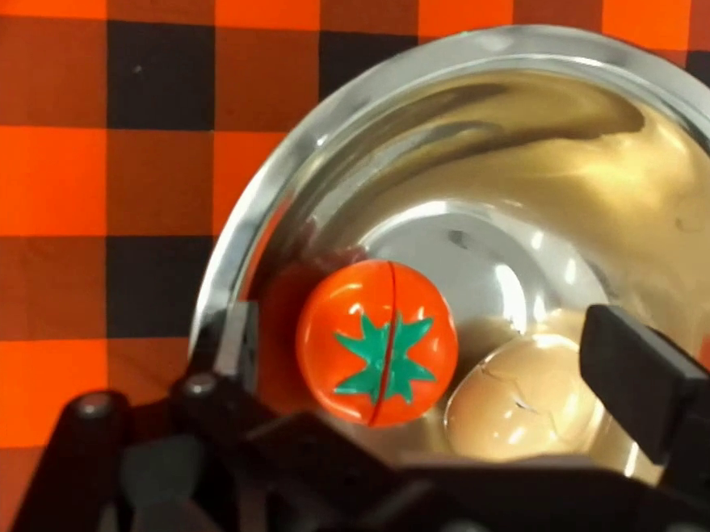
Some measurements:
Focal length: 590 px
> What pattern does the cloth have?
The cloth has a checkered pattern.
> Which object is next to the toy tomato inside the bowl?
A brown toy egg.
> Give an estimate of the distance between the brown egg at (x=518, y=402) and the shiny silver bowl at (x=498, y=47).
About 13 centimetres.
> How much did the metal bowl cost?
Can't tell from the photo.
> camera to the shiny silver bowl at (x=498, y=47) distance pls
About 17 centimetres.
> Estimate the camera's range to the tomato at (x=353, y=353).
About 20 centimetres.
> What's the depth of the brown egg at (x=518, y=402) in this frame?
About 22 centimetres.
